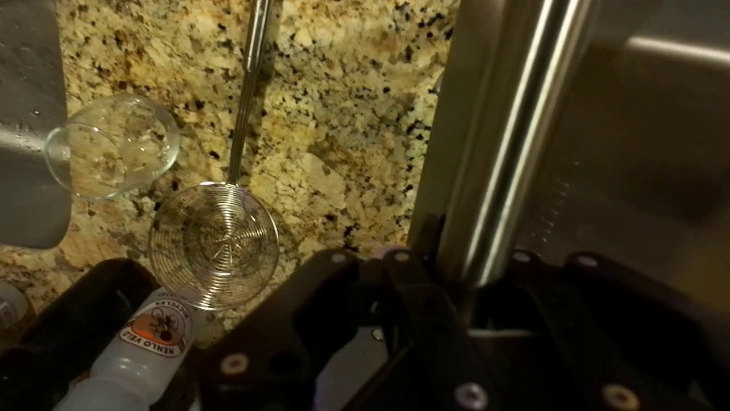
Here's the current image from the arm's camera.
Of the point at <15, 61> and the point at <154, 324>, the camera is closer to the point at <154, 324>.
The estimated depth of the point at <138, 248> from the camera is 513 millimetres.
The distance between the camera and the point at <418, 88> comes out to 412 millimetres.
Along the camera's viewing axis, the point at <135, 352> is 422 millimetres out.
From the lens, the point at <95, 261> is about 527 millimetres away.
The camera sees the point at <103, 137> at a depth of 449 millimetres.
